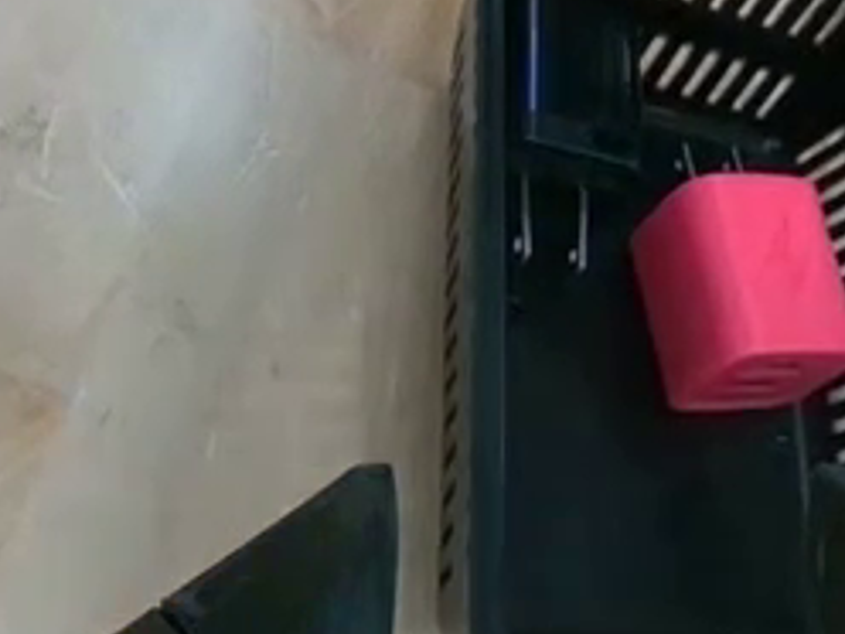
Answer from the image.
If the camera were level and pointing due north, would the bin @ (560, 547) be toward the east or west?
east
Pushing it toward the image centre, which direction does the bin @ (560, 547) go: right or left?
left
